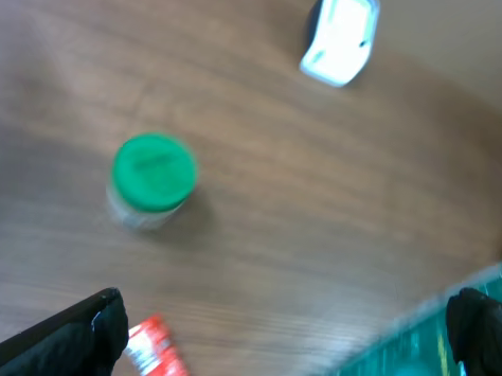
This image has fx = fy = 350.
Does dragging the jar rightward take it away from the middle of the image?
no

Looking at this photo's reflection in a mirror, which side of the picture is the jar on, right or left?
right

Starting a slow downward pan at the top of the picture, which would a viewer see before the other: the red sachet at <149, 350> or the jar?
the jar

Measuring x from the photo's centre, increasing to the right, is the red sachet at <149, 350>'s horizontal error positive or negative?
negative

